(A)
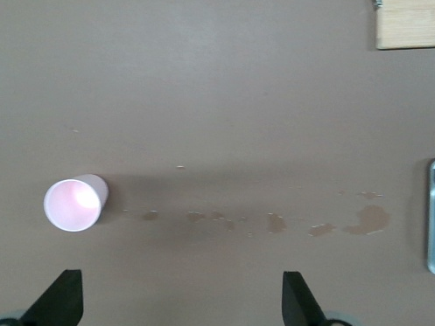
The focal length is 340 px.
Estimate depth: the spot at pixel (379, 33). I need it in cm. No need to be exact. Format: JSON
{"answer_cm": 52}
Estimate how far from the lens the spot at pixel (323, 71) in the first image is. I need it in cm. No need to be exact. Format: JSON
{"answer_cm": 53}
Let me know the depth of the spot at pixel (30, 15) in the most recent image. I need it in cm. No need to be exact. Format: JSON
{"answer_cm": 49}
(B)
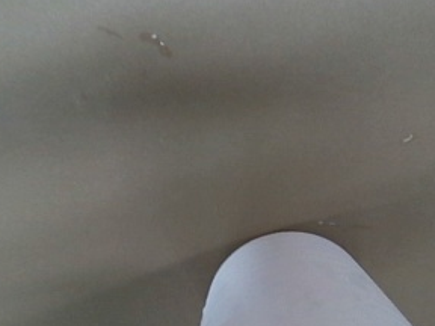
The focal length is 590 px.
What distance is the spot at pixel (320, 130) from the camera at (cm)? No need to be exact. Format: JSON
{"answer_cm": 19}
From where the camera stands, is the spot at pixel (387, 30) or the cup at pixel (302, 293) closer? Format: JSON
{"answer": "cup at pixel (302, 293)"}
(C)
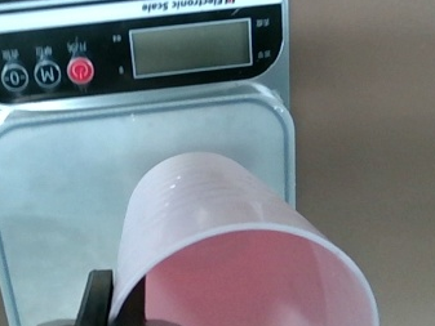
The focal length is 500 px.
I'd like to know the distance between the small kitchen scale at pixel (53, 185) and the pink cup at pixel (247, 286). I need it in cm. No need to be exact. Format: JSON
{"answer_cm": 9}
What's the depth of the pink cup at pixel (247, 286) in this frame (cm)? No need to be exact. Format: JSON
{"answer_cm": 22}
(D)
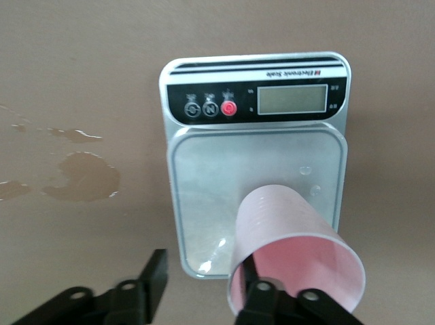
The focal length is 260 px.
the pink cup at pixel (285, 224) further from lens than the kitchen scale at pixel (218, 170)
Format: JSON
{"answer": false}
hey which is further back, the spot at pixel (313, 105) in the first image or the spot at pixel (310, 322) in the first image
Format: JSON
{"answer": "spot at pixel (313, 105) in the first image"}
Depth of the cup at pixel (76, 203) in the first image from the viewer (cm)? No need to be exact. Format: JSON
{"answer_cm": 54}
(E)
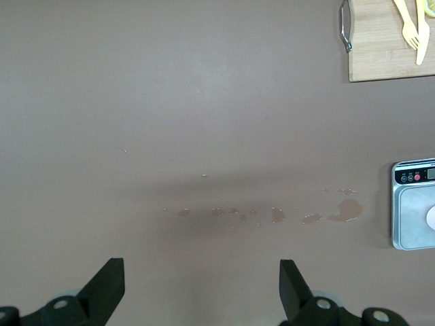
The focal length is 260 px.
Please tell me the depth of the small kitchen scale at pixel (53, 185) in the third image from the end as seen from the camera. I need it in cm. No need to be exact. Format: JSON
{"answer_cm": 22}
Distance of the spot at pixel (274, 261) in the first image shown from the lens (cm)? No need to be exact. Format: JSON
{"answer_cm": 59}
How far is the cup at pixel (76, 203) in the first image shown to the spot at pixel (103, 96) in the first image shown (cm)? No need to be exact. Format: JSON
{"answer_cm": 18}
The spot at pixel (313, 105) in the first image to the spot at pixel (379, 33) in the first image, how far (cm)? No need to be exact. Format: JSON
{"answer_cm": 15}
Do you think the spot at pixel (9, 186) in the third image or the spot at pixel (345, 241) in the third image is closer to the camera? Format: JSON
{"answer": "spot at pixel (9, 186) in the third image"}
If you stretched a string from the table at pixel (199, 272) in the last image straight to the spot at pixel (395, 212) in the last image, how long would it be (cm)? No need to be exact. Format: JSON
{"answer_cm": 46}
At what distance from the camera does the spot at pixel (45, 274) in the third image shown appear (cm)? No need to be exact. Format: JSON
{"answer_cm": 23}
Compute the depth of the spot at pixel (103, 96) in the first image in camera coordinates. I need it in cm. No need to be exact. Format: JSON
{"answer_cm": 52}
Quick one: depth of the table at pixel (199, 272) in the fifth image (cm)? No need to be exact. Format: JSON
{"answer_cm": 61}
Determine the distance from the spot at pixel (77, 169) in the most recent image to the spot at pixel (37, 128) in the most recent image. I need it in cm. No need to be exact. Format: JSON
{"answer_cm": 11}
